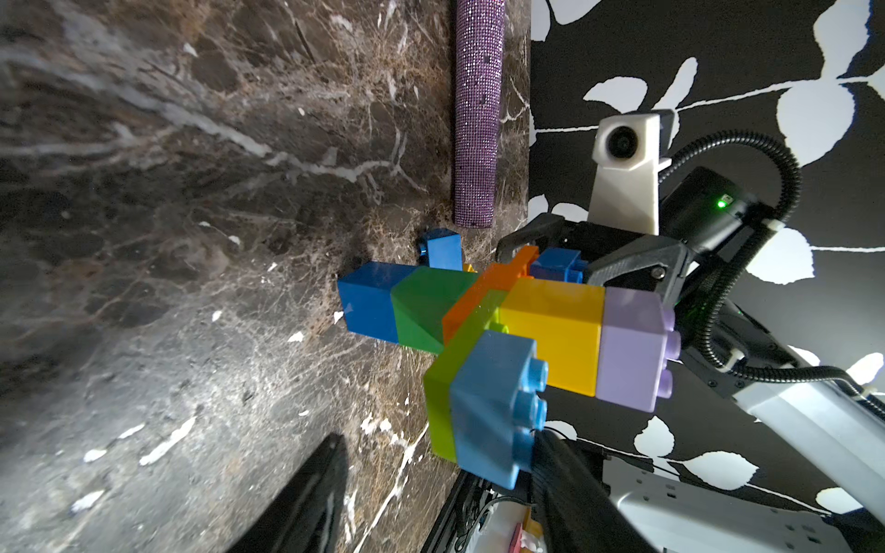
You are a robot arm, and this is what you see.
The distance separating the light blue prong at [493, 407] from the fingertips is 23 mm.
